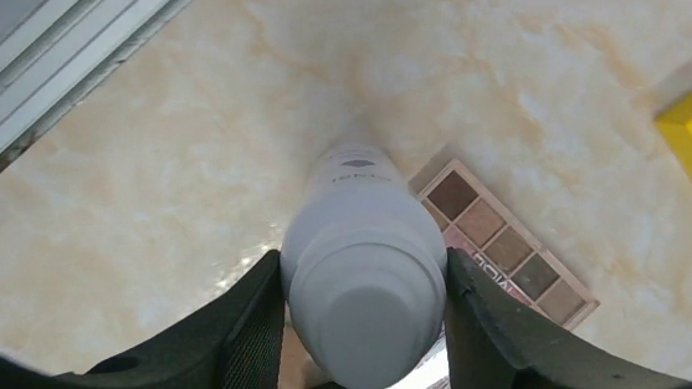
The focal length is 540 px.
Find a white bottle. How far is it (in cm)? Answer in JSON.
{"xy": [363, 249], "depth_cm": 11.1}
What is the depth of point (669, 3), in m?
0.243
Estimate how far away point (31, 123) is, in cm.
25.3
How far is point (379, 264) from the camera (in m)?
0.109
